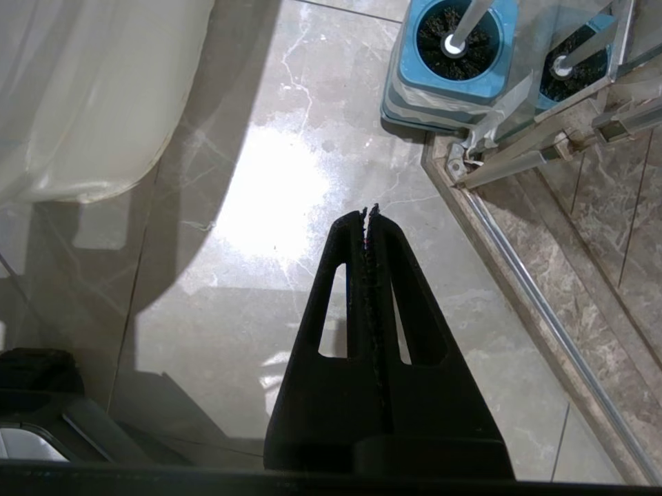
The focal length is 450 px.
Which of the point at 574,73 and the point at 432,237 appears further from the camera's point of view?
the point at 432,237

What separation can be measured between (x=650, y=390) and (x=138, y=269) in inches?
27.26

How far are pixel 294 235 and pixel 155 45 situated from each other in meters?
0.28

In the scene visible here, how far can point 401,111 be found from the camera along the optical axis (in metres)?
0.50

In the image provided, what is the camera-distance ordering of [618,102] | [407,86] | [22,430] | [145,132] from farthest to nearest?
[145,132] → [407,86] → [22,430] → [618,102]

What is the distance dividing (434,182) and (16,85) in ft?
1.55

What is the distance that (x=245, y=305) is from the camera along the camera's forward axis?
59.4 centimetres

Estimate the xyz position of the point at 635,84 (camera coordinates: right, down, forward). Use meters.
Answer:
(0.167, -0.090, 0.243)

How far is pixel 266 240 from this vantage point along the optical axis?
0.59 metres

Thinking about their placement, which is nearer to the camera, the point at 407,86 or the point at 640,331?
the point at 407,86

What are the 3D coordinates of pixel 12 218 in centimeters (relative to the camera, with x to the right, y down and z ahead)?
(-44.2, -4.2, 58.6)

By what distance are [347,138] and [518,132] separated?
0.25 m

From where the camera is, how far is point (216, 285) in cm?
59.3

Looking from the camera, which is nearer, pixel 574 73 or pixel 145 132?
pixel 574 73

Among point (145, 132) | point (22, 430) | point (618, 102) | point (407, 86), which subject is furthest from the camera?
point (145, 132)

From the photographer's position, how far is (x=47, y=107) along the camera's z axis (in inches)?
12.05

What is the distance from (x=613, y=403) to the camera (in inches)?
21.99

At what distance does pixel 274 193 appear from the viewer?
0.59 meters

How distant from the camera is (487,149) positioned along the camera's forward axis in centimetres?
50.0

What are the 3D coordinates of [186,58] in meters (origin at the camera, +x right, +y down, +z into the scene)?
(-0.190, -0.248, 0.563)

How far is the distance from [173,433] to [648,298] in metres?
0.66

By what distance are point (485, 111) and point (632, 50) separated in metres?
0.21

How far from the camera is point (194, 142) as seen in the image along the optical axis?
590 mm
